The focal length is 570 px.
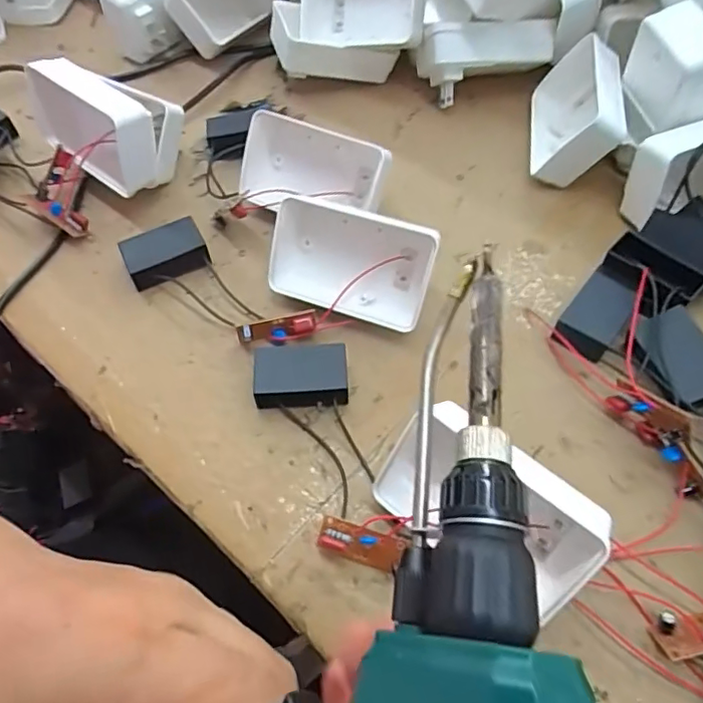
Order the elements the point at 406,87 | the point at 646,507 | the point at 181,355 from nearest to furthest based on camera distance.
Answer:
the point at 646,507, the point at 181,355, the point at 406,87

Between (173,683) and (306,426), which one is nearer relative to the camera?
(173,683)

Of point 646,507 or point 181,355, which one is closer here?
point 646,507

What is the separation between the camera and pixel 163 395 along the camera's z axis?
309 mm

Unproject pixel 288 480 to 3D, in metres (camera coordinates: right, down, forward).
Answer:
(-0.032, 0.065, 0.282)

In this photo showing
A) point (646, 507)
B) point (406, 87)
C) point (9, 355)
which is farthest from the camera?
point (9, 355)

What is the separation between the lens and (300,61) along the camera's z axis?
419 millimetres

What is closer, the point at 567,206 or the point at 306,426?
the point at 306,426

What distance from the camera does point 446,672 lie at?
109 millimetres

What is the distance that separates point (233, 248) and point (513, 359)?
0.605 feet

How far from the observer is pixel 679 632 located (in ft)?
0.800

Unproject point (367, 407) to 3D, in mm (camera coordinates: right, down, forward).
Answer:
(8, 30, 305)

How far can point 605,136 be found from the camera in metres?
0.345

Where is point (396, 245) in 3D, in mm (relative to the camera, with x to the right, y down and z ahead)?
(24, -59, 318)

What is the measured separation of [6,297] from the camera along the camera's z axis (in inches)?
13.53

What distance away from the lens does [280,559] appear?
263 mm

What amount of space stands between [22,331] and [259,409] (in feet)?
0.517

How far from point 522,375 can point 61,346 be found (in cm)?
26.5

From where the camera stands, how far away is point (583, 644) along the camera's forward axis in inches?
9.65

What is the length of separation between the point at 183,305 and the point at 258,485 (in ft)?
0.408

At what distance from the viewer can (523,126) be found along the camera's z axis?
40.9cm

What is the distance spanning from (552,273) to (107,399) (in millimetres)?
268

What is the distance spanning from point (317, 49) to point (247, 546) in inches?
13.52
